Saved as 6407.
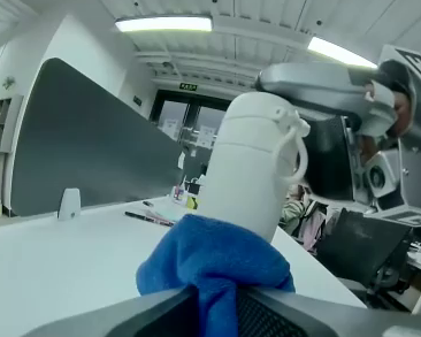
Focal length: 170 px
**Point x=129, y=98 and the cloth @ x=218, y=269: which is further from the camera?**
point x=129, y=98

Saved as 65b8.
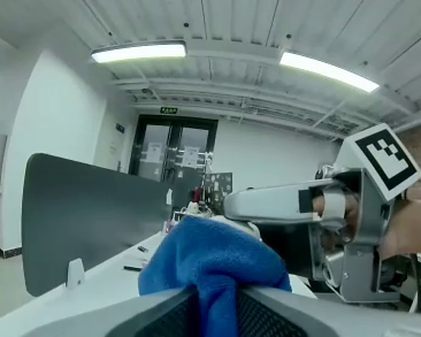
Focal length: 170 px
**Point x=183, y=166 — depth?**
around 384 centimetres

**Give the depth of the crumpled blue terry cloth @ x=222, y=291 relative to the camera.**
around 8 centimetres

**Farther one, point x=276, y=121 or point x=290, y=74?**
point x=276, y=121

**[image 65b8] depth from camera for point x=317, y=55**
around 192 centimetres

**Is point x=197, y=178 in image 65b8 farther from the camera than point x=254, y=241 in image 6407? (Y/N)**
Y

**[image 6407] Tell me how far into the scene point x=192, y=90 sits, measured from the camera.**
around 322 centimetres

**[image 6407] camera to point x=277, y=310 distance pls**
around 6 centimetres

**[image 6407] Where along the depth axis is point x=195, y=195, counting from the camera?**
around 101 centimetres

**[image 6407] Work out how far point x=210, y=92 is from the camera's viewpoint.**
around 388 centimetres

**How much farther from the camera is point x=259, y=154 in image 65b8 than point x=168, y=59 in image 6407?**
92 centimetres

